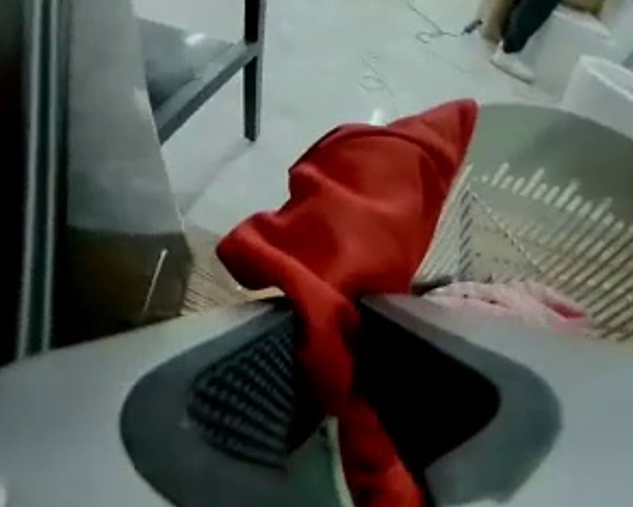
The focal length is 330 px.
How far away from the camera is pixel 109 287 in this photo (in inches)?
8.25

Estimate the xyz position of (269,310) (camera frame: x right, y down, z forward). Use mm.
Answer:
(-15, 19, 110)

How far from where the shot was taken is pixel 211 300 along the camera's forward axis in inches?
16.53

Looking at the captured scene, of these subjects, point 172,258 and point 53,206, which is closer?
point 53,206

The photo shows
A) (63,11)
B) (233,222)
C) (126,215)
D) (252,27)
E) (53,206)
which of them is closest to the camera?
(63,11)

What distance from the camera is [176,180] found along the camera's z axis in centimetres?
85.3

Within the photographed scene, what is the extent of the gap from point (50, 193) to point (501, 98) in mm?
1726

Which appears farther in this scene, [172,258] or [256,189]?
[256,189]

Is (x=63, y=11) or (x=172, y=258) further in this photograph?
(x=172, y=258)

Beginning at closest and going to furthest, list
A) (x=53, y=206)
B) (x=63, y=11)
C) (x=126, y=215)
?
(x=63, y=11) → (x=53, y=206) → (x=126, y=215)

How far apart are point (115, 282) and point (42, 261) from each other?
8.9cm

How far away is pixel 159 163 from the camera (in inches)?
9.43

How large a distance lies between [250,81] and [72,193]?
2.429 feet

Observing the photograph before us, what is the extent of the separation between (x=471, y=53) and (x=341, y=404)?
2.032 metres

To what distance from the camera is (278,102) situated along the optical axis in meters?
1.078

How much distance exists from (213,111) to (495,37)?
1.811 meters

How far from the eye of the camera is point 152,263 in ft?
0.915

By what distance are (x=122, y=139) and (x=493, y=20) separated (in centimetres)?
223.8

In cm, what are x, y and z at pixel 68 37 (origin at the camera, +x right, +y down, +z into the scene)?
(-10.6, -7.9, 9.7)

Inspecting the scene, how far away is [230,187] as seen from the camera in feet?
2.870

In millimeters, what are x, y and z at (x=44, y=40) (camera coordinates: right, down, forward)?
(-108, -71, 87)

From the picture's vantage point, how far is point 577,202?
10.65 inches

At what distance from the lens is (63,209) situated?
0.133 metres
